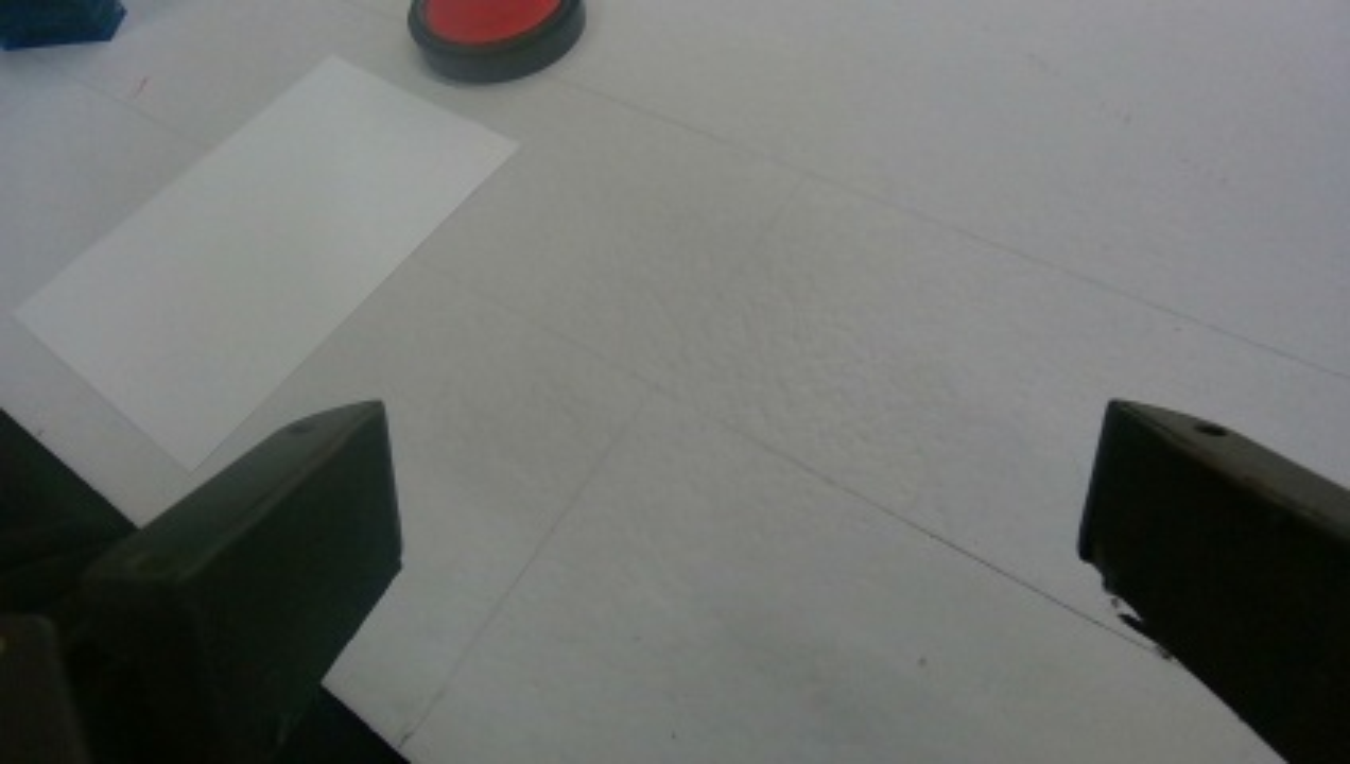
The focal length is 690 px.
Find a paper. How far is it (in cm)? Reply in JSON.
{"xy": [265, 243], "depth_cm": 23.5}
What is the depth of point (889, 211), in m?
0.217
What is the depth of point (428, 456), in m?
0.192
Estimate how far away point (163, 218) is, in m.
0.245
